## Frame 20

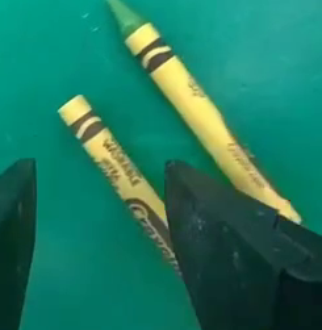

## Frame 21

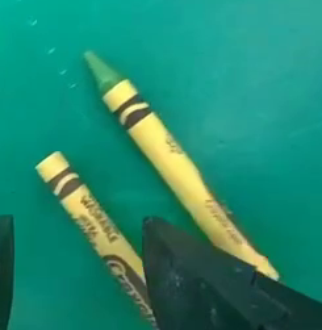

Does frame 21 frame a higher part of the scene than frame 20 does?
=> Yes.
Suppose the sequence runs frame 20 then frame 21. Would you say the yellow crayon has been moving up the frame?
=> No.
